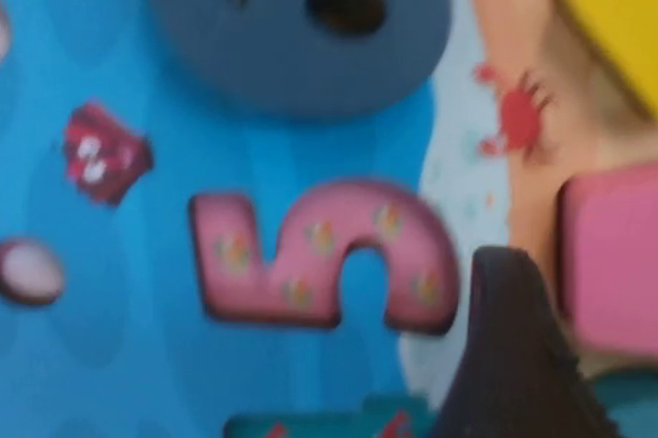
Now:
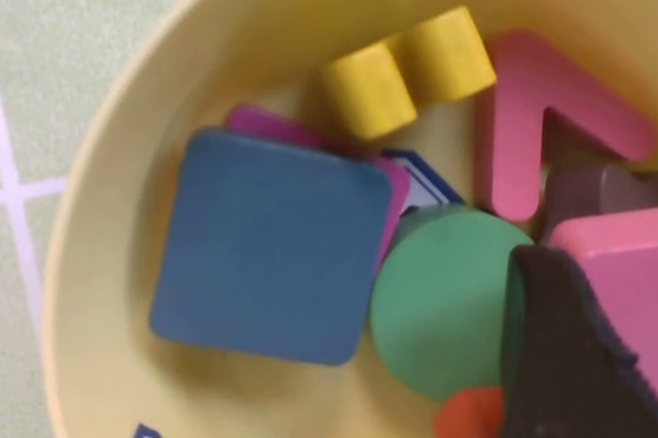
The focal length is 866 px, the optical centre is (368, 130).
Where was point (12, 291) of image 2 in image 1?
out of view
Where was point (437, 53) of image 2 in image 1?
out of view
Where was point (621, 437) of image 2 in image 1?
on the gripper
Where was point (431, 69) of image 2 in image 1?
out of view
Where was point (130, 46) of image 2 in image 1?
out of view
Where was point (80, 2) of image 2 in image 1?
out of view
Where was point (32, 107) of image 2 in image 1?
out of view
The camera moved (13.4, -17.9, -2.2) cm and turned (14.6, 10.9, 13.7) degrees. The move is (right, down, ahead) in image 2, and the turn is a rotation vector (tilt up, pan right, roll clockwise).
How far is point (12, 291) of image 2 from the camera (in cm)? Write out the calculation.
In image 1: out of view, so can't triangulate
Depth by eye ≈ 14.8 cm
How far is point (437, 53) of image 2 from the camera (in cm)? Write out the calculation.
In image 1: out of view, so can't triangulate
Depth by eye ≈ 12.2 cm
